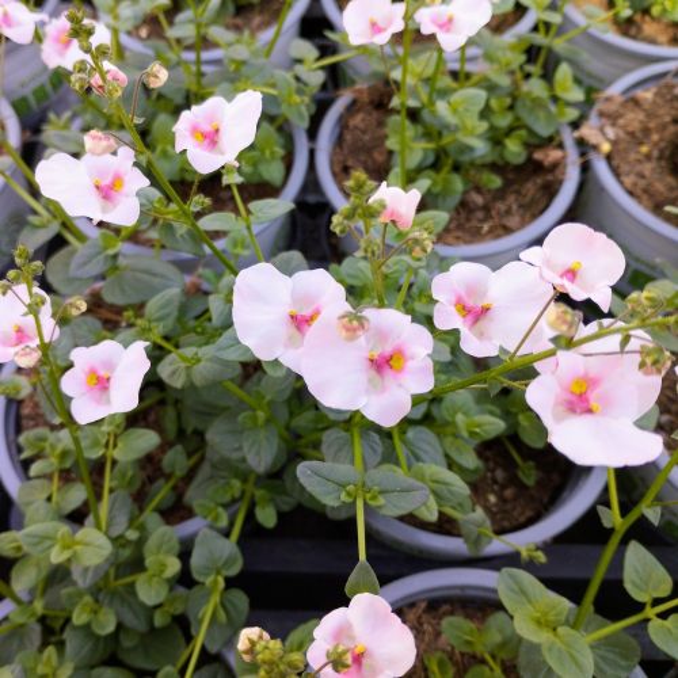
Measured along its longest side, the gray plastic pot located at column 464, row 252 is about 102 mm.
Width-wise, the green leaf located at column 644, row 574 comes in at 13 mm.
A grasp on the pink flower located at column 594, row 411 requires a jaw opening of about 33 mm.
